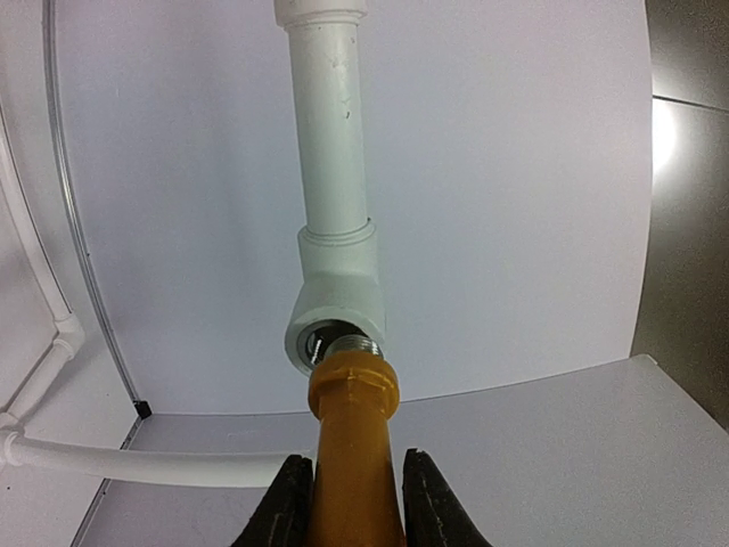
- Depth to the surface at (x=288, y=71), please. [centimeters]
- 44.8 centimeters.
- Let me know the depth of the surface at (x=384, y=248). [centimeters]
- 54.0 centimeters.
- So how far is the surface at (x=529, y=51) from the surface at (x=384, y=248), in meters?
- 0.351 meters.
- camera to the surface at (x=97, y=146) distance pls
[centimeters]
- 46.2 centimeters.
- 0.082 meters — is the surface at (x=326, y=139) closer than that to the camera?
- No.
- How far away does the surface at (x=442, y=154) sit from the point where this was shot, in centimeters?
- 49.7 centimeters.
